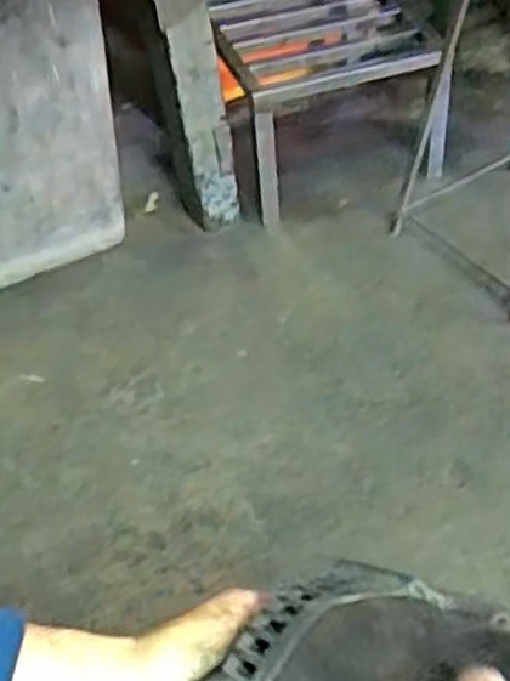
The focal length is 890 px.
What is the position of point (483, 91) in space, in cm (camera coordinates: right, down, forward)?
(44.0, -47.4, 169.8)

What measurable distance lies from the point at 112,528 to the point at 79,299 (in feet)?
1.265

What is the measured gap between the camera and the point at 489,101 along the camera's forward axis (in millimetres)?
1610

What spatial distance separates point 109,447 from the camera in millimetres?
1059

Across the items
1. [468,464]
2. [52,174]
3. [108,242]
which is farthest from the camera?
[108,242]

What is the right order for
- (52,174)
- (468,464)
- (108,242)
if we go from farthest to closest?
(108,242), (52,174), (468,464)

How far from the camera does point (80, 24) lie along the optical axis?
105.6cm

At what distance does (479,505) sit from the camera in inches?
38.34

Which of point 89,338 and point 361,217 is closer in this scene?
point 89,338

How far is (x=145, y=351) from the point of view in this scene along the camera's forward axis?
116.7 centimetres

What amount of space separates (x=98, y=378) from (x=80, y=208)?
0.247 m

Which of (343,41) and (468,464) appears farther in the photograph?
(343,41)

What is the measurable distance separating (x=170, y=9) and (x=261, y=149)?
0.225 m

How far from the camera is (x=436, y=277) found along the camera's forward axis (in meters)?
1.215

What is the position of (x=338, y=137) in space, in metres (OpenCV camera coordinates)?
(0.146, -0.346, 1.550)

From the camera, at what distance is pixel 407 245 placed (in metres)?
1.273

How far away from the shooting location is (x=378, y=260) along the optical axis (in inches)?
49.56

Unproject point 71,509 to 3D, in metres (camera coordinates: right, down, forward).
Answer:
(-0.200, 0.188, 1.003)

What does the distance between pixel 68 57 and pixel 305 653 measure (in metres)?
0.900

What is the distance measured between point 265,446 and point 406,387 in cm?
18.7

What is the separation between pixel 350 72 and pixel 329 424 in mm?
522

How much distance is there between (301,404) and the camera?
106.8cm
